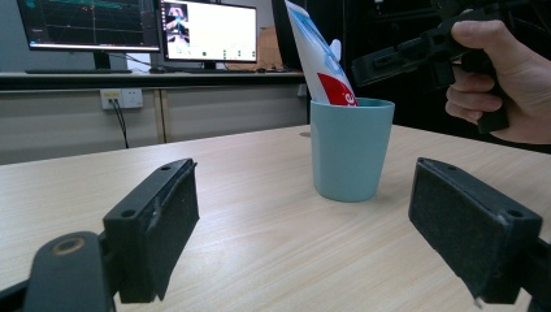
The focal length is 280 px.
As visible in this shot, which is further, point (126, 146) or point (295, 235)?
point (126, 146)

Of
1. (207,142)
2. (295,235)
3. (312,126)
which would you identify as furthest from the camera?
(207,142)

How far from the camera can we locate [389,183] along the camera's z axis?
345mm

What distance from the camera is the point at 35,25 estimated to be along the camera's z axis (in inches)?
52.80

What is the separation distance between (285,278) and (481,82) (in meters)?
0.24

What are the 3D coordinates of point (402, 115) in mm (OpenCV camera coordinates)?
(640, -209, 1425)

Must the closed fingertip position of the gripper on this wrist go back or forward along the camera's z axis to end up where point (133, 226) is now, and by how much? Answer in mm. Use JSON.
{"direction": "back", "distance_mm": 50}

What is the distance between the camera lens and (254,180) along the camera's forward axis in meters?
0.35

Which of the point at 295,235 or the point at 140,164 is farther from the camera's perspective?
the point at 140,164

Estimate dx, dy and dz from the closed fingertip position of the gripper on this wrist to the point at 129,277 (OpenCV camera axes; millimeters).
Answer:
(-45, 22, -46)

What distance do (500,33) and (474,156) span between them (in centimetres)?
29.4

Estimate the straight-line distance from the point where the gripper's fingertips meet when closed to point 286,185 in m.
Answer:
0.23

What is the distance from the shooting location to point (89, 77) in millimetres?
1033

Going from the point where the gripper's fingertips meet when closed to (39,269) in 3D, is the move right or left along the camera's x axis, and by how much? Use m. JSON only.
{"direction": "left", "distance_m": 0.055}

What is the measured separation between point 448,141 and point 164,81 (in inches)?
40.24

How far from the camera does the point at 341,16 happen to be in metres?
1.47

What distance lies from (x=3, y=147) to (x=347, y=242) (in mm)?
1435

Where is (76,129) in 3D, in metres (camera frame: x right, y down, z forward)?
(-0.874, -0.118, 1.224)

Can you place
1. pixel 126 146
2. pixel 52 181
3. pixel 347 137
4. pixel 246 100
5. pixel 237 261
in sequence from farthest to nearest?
pixel 246 100 → pixel 126 146 → pixel 52 181 → pixel 347 137 → pixel 237 261

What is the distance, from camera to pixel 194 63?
1.86 metres

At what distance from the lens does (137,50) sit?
5.209 feet

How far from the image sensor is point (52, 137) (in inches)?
46.62

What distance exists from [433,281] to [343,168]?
0.416 ft

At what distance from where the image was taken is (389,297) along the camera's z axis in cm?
17.5

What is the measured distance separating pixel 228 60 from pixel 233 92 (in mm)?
327

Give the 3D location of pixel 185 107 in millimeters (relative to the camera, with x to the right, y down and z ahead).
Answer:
(-482, -261, 1500)

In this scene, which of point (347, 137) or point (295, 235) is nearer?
point (295, 235)
